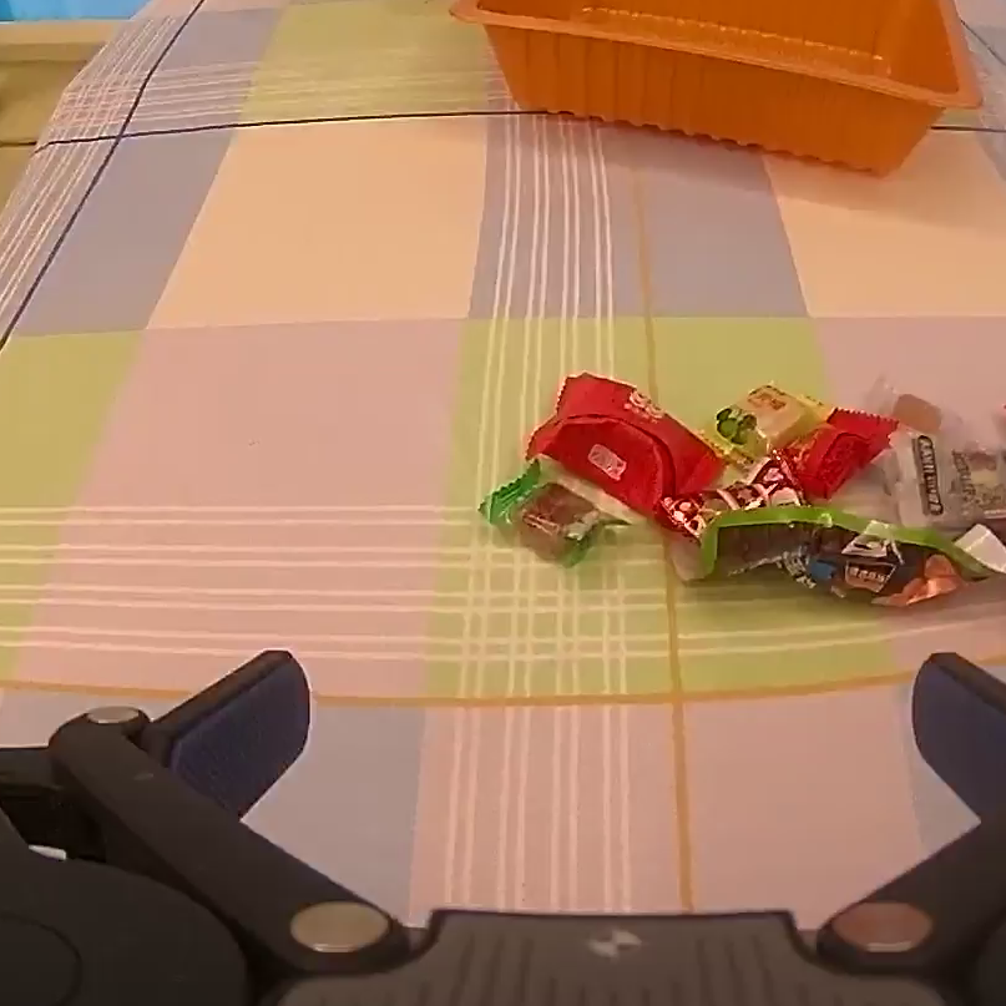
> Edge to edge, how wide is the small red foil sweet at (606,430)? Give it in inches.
1.4 in.
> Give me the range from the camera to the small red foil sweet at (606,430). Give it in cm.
32.3 cm.
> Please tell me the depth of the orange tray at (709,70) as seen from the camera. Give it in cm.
43.6 cm.
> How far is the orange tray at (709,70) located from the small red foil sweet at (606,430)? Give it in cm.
21.8 cm.
